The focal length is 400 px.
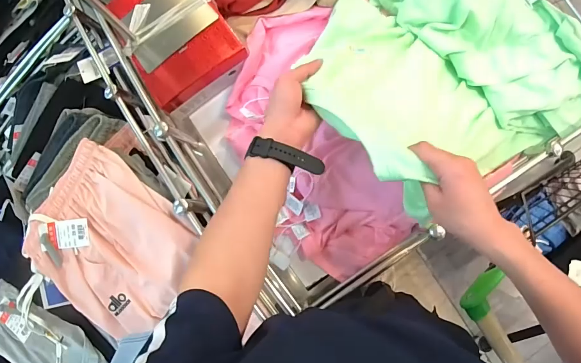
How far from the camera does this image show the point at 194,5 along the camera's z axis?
2.092 feet

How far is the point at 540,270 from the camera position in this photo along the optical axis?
326 millimetres

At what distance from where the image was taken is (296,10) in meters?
0.690

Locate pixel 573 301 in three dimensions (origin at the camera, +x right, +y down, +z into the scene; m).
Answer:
(0.276, 0.108, 0.301)

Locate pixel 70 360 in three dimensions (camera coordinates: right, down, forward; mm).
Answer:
(-459, 312, 639)

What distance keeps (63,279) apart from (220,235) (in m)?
0.380

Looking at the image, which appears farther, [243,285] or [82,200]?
[82,200]

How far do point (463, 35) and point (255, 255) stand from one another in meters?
0.539

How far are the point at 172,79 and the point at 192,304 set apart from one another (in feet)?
1.382

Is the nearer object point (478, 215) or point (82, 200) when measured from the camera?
point (478, 215)

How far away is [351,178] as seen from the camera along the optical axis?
63.5cm

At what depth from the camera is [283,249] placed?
689 millimetres

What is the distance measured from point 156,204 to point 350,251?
0.332m

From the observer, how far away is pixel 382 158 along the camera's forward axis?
1.347 ft

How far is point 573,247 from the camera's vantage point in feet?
2.804

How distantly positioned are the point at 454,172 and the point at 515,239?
0.095 meters

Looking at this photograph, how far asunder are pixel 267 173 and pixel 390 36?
354 mm

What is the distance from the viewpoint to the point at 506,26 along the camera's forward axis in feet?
1.996

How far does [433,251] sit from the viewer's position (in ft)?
5.394

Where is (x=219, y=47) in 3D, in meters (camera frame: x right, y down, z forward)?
(-0.125, -0.228, 0.629)
